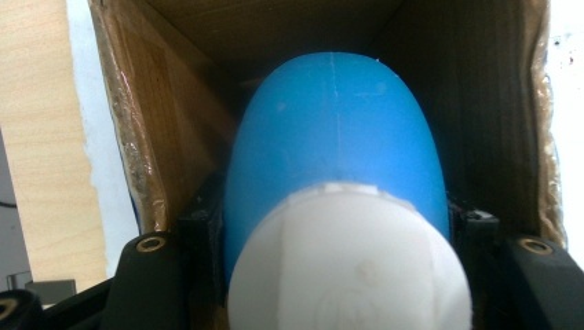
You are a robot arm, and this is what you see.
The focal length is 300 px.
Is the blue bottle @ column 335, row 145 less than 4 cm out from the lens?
no
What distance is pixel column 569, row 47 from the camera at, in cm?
22.2 cm
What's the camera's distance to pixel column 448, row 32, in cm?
9.8 cm
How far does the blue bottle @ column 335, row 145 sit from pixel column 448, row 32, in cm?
6.3 cm
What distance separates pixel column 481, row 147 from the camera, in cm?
9.2 cm
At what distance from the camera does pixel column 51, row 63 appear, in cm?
24.5 cm
